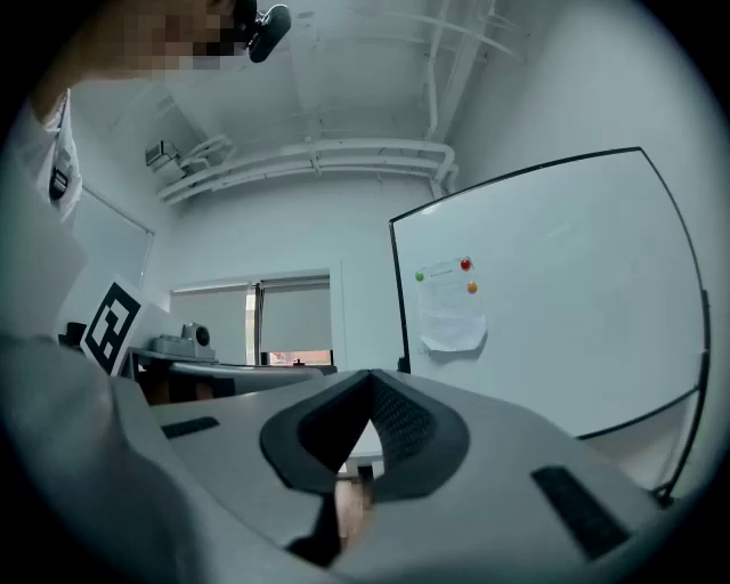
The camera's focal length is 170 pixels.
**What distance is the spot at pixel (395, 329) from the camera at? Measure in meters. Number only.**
1.39

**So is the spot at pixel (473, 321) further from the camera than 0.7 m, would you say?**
Nope.

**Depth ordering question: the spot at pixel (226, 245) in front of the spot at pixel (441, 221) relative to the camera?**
Nope.

